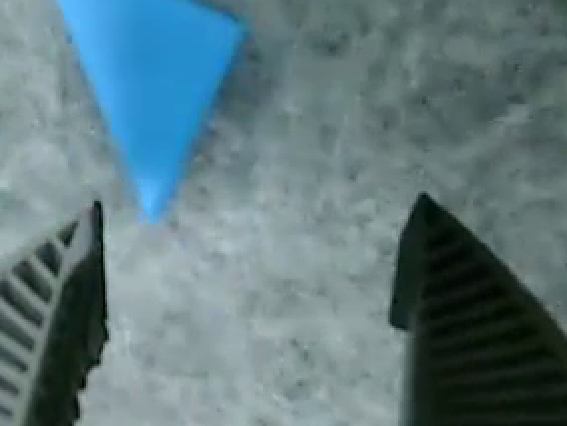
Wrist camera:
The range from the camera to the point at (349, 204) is 15.4 centimeters.
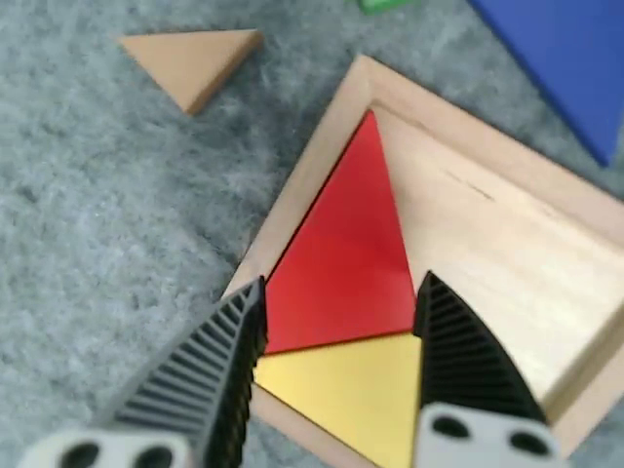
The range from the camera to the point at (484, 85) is 14.4 centimeters.
